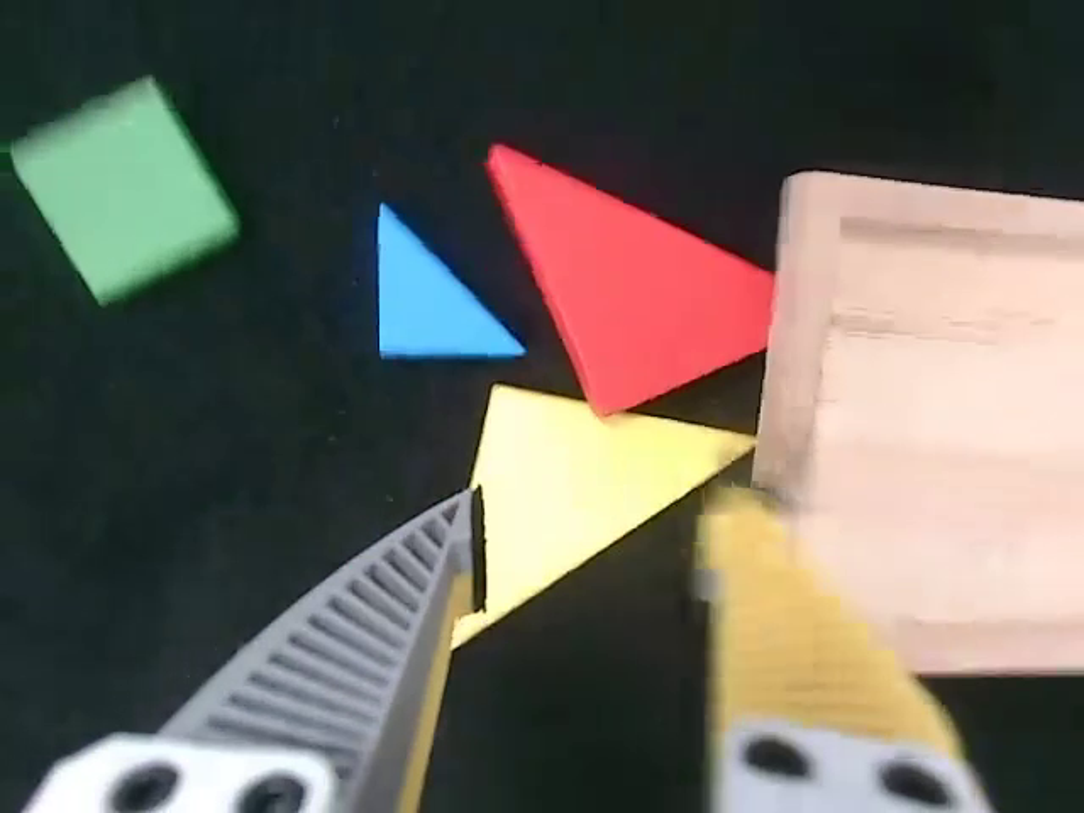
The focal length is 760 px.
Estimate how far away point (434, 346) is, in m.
0.19
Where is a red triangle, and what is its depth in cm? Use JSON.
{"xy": [627, 304], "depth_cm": 18.9}
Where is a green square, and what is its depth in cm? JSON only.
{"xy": [124, 192], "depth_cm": 18.2}
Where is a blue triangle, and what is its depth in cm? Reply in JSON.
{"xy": [422, 297], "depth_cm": 18.7}
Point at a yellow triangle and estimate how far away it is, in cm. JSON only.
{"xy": [569, 492], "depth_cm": 19.7}
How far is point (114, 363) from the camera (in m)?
0.19
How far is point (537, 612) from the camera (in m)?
0.20
